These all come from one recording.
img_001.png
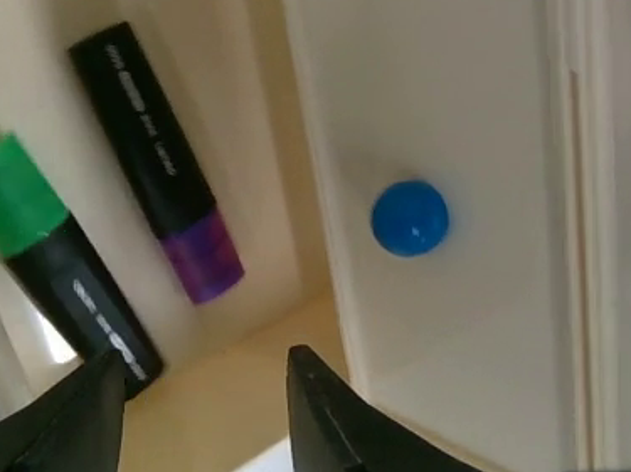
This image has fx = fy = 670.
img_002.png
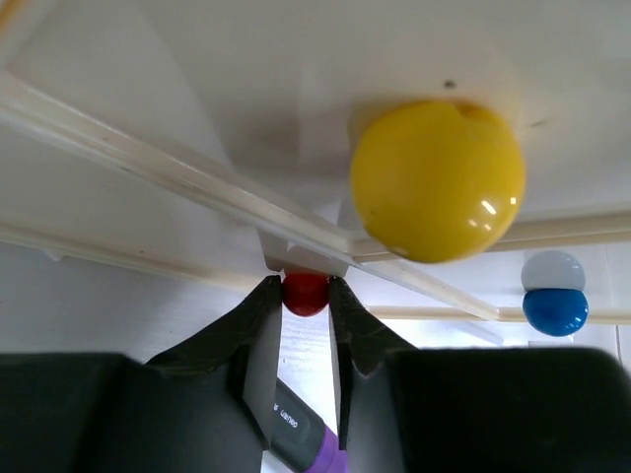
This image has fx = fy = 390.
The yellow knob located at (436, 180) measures 19 mm across.
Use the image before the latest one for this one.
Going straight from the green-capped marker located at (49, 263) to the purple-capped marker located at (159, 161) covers 52 mm.
